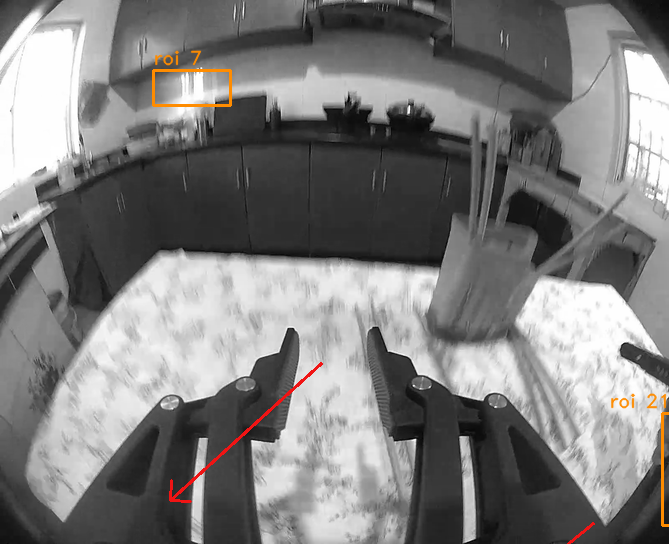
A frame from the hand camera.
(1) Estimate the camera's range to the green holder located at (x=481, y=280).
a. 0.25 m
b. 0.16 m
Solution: a
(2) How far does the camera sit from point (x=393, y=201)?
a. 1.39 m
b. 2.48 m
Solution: a
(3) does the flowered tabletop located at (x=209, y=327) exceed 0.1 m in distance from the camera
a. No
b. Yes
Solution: b
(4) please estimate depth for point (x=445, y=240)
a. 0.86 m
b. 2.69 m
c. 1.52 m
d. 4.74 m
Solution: c
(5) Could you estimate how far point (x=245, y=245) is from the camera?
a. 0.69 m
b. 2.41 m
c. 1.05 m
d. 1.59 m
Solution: d
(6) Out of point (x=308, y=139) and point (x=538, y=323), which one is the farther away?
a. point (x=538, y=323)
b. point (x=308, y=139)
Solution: b
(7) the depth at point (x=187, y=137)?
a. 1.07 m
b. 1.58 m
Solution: b
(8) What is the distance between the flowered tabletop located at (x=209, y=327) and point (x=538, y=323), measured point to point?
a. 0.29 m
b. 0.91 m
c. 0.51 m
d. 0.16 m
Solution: c
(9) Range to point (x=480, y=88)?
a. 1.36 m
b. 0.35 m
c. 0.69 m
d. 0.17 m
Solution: a
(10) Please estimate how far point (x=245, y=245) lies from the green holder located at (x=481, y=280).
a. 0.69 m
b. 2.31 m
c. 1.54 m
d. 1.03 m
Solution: c
